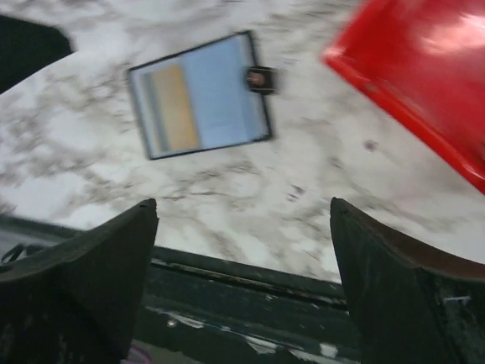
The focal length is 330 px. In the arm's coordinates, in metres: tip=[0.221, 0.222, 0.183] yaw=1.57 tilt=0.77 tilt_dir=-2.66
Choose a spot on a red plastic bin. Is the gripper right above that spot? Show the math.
Red plastic bin: at (431, 48)
Spot straight below the gripper: (327, 150)
Gap right in the picture: about 0.079 m
Gap up in the picture: about 0.083 m
Picture right, in the arm's axes = (cos(yaw), sin(yaw)) = (cos(1.57), sin(1.57)) = (0.001, 1.000)
Picture up, in the arm's axes = (-sin(yaw), cos(yaw)) = (-1.000, 0.001)
Move = gap right * picture right + gap up * picture up = 0.079 * (0.001, 1.000) + 0.083 * (-1.000, 0.001) = (-0.083, 0.079) m
New position = tip + move = (0.221, 0.222) + (-0.083, 0.079) = (0.138, 0.301) m
Length of the move = sqrt((-0.083)^2 + 0.079^2) = 0.115 m
Lined up (within 0.02 m)? 0.115 >= 0.02, so no
